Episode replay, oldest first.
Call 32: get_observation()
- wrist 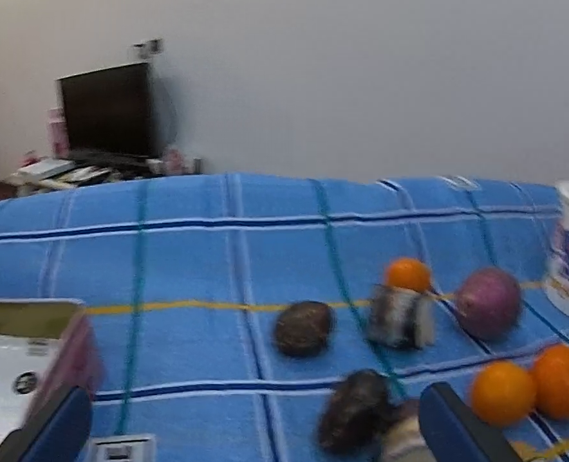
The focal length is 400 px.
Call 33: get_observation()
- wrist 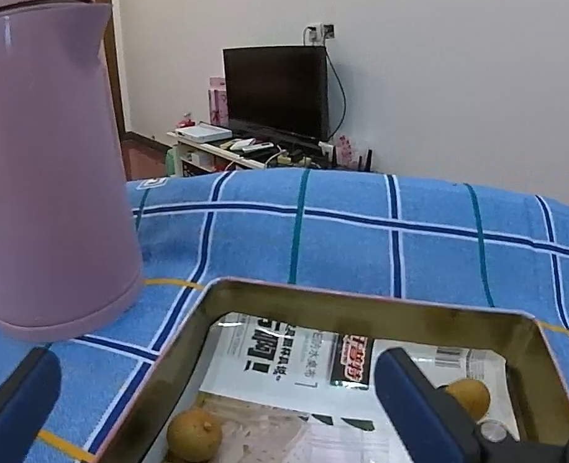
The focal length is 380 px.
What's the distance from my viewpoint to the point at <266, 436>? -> Roughly 6.7 inches
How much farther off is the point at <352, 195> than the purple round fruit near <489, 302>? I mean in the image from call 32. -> Roughly 4.4 inches
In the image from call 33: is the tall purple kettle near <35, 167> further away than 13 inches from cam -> Nope
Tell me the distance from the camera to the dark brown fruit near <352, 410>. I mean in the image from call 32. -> Roughly 5.9 inches
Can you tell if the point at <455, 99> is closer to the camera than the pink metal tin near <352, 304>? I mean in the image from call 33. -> Nope
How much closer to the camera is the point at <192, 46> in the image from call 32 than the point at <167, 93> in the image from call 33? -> 60.8 inches
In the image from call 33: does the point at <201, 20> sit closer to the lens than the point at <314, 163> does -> Nope
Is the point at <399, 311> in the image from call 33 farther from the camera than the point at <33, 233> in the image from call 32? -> Nope
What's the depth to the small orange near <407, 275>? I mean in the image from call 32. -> Roughly 9.6 inches
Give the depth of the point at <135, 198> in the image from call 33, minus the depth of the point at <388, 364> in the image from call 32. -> 6.1 inches
